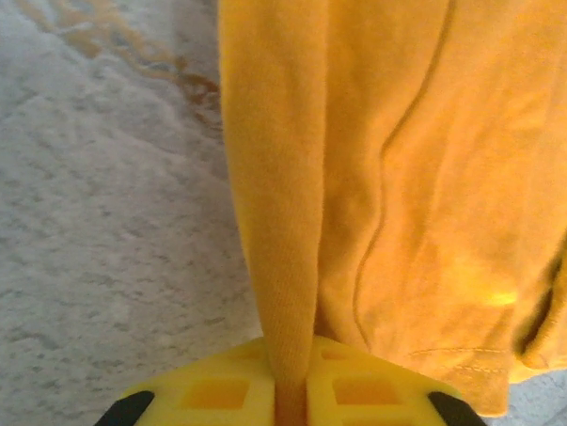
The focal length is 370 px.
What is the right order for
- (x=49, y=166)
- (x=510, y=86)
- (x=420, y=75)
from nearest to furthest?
(x=49, y=166), (x=420, y=75), (x=510, y=86)

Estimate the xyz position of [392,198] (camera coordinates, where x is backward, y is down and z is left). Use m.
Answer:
(-0.101, -0.004, -0.030)

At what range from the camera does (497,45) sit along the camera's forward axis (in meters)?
0.102

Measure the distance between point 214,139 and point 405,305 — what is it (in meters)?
0.081

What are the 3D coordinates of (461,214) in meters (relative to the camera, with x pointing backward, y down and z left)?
(-0.117, 0.001, -0.057)

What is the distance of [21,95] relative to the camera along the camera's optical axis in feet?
0.200

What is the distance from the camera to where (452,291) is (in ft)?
0.410

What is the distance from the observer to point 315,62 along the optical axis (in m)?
0.070

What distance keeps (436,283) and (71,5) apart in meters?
0.120

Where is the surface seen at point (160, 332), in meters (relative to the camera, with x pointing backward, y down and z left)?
(-0.084, 0.027, 0.028)

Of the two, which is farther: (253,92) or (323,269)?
(323,269)

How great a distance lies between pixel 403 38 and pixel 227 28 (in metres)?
0.043

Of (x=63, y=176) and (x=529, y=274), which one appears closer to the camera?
(x=63, y=176)

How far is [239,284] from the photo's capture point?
3.53 inches

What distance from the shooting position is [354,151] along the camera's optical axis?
89 millimetres

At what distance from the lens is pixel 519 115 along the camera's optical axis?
116mm

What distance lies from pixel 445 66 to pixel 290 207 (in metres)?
0.058

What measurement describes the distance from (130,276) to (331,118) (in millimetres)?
57

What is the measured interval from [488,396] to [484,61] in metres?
0.122

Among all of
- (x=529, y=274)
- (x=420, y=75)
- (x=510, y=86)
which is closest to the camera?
(x=420, y=75)

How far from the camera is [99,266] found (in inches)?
2.91

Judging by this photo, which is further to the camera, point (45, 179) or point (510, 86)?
point (510, 86)

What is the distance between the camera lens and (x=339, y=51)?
0.272 ft
